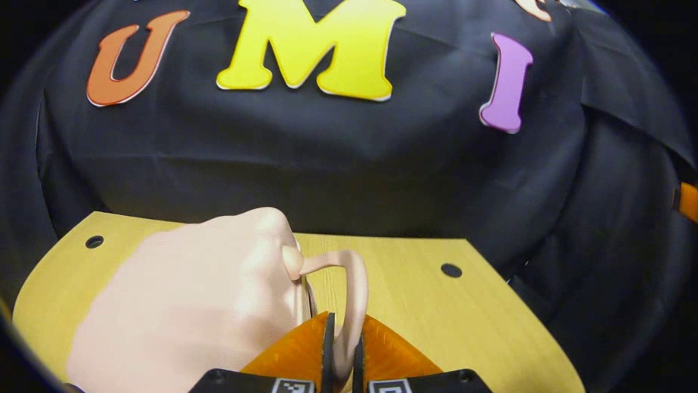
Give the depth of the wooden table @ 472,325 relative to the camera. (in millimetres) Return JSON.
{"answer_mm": 314}
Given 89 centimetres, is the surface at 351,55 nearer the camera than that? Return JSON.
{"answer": true}
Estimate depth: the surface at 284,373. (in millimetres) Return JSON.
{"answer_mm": 66}
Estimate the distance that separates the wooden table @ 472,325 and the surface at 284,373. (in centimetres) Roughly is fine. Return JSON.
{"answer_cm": 38}
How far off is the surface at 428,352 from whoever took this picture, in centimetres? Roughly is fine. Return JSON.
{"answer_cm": 26}
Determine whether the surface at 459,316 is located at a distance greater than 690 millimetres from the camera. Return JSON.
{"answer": false}
